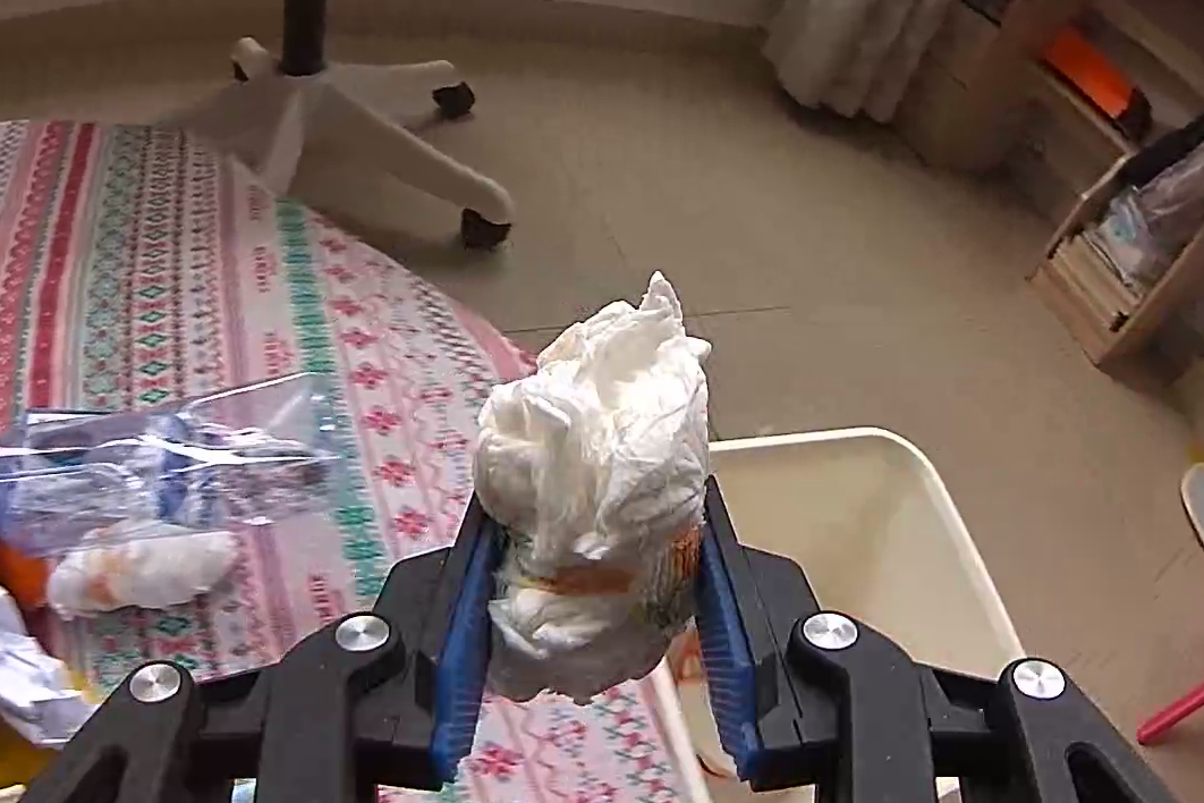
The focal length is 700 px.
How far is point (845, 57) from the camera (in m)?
1.270
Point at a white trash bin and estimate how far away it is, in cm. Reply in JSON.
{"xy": [858, 508], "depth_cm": 43.9}
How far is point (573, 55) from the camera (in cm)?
130.5
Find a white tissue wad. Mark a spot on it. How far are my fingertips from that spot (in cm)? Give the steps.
Where the fingertips would meet: at (594, 512), depth ≈ 13.1 cm
White tissue wad: at (594, 451), depth ≈ 9.2 cm
Ahead = object depth - fingertip depth = 9.2 - 13.1 = -3.9 cm
Right of the fingertips ≈ 0.0 cm
Down from the fingertips ≈ -1.9 cm
Total distance = sqrt(ahead^2 + right^2 + down^2) = sqrt((-3.9)^2 + 0.0^2 + (-1.9)^2) = 4.3 cm
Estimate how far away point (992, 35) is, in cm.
120.8
